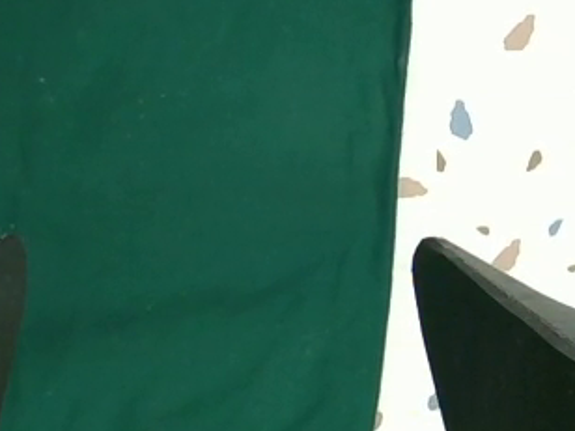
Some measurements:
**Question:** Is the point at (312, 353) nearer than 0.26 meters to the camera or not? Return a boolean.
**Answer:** False

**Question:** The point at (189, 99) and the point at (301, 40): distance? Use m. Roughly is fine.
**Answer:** 0.06 meters.

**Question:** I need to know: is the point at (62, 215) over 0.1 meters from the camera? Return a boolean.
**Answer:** True

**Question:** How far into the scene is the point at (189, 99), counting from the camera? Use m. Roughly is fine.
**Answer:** 0.34 meters.

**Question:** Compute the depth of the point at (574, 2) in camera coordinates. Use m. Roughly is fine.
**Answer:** 0.38 meters.

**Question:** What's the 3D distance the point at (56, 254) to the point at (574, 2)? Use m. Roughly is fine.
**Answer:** 0.29 meters.

